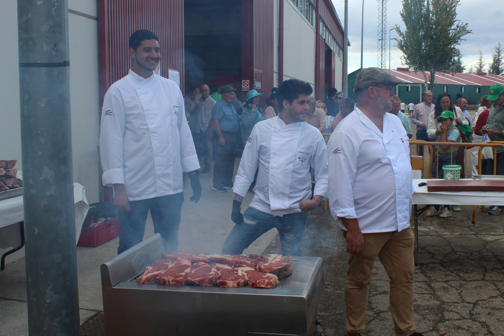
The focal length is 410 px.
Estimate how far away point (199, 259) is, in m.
2.564
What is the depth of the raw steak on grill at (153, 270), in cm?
231.1
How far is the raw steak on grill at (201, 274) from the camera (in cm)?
216.4
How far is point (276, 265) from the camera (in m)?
2.281
